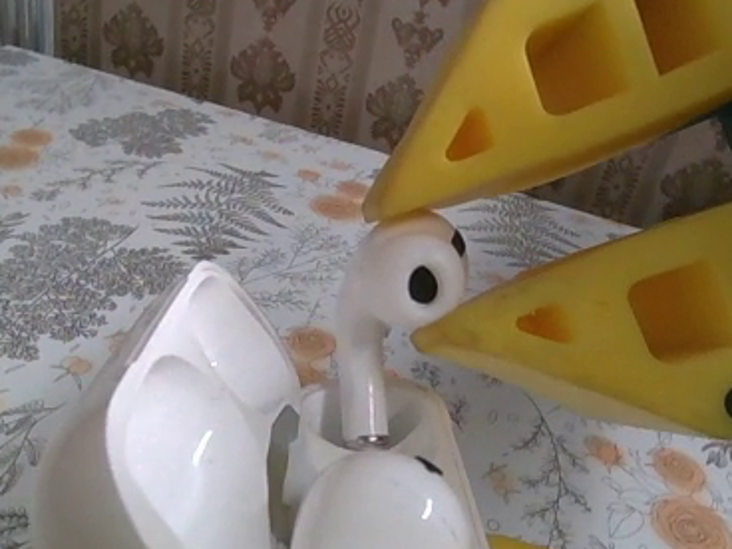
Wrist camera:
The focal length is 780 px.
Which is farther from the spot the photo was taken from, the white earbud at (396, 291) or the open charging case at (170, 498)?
the white earbud
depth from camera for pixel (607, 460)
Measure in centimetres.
38.8 cm
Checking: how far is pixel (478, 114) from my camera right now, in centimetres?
9.2 cm
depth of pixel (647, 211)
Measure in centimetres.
70.9 cm
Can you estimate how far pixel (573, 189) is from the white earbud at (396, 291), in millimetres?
662 mm
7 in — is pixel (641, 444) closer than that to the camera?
no
